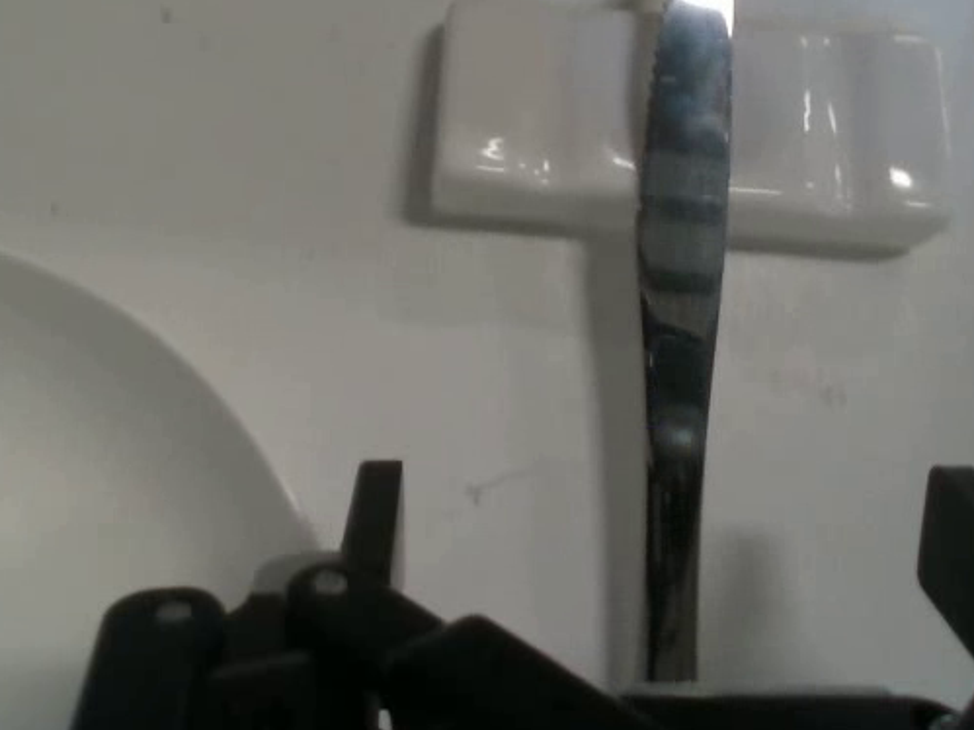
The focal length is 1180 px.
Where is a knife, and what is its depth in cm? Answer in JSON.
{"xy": [680, 285], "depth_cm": 23.8}
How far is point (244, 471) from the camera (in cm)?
21.1
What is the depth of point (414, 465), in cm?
23.7
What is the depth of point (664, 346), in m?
0.238
